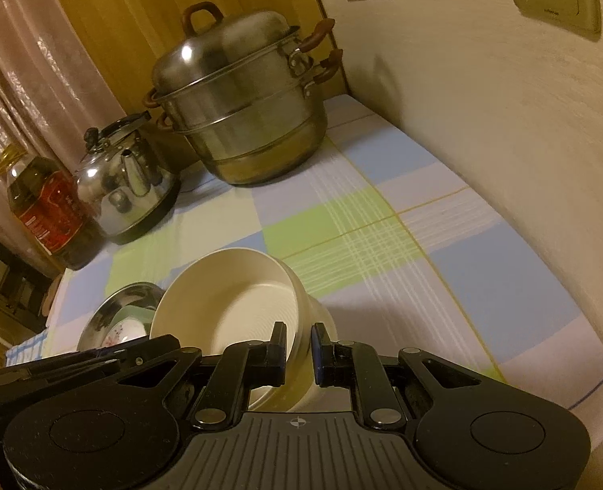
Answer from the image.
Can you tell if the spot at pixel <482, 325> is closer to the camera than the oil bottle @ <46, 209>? Yes.
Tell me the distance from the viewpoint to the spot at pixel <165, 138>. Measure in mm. 631 millimetres.
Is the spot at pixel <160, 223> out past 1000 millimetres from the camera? No.
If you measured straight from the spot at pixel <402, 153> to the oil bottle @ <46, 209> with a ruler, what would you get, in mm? 730 millimetres.
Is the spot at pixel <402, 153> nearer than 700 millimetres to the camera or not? Yes.
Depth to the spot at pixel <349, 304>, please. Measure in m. 0.317 metres.
